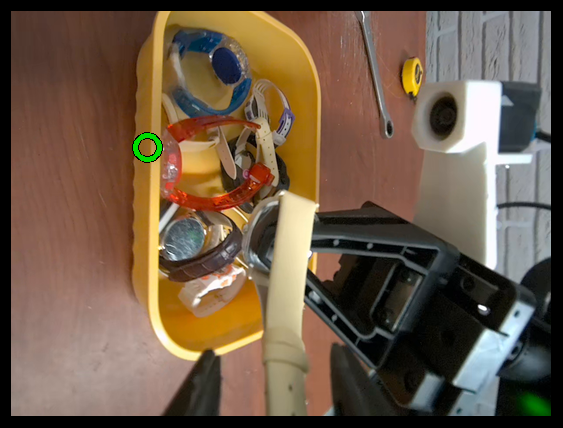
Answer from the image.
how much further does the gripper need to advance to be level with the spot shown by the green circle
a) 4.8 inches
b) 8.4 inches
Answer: a) 4.8 inches
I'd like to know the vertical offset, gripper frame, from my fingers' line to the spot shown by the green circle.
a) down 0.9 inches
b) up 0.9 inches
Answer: b) up 0.9 inches
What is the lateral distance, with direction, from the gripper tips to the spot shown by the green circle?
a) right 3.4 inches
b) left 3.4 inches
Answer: b) left 3.4 inches
